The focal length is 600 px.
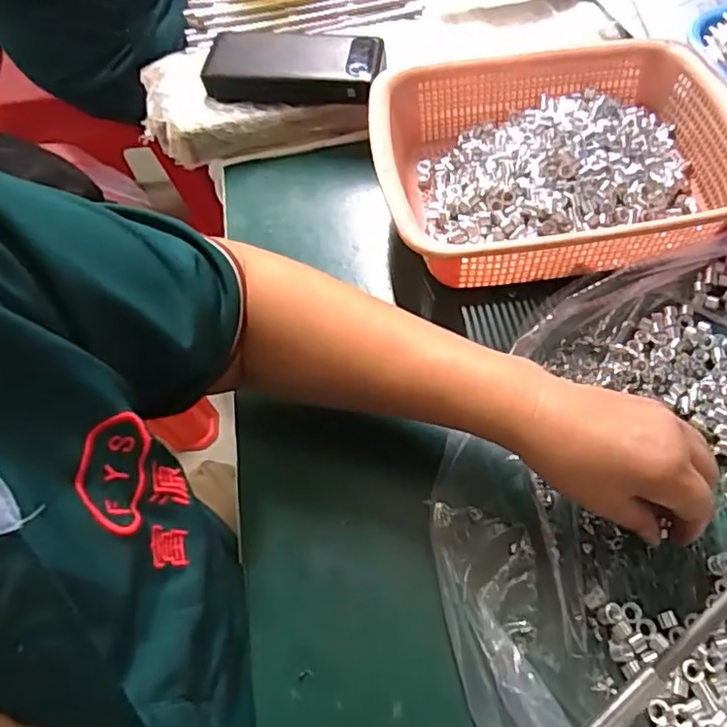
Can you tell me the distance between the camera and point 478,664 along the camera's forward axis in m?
0.326

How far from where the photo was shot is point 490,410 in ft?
1.069

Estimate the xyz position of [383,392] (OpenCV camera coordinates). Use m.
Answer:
(0.015, 0.018, 0.359)

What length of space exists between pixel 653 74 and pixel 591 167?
14.1 cm

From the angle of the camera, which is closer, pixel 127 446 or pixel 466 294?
pixel 127 446

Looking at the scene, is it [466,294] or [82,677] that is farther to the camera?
[466,294]

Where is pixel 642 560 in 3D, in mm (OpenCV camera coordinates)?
(180, 126, 352)

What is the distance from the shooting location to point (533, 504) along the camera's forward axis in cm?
37.5

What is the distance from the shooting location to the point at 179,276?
31.7cm

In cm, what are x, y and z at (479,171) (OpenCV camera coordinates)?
(10.1, -16.1, 49.9)

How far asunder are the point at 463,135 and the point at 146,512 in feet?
1.407

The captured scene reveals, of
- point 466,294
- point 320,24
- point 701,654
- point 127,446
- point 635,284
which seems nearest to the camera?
point 127,446

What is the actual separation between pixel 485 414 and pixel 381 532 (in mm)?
114

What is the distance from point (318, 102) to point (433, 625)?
44.7 centimetres

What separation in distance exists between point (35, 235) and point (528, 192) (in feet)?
1.141

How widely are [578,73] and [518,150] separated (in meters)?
0.106

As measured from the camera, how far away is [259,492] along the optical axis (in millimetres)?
420

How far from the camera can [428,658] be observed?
13.52 inches

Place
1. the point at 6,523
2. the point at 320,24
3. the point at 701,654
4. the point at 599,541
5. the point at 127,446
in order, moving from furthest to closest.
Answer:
the point at 320,24 → the point at 599,541 → the point at 701,654 → the point at 127,446 → the point at 6,523

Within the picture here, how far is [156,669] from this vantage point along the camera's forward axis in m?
0.231

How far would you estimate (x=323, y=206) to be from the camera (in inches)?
21.62

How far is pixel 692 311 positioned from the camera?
0.430 m

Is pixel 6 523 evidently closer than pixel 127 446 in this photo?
Yes
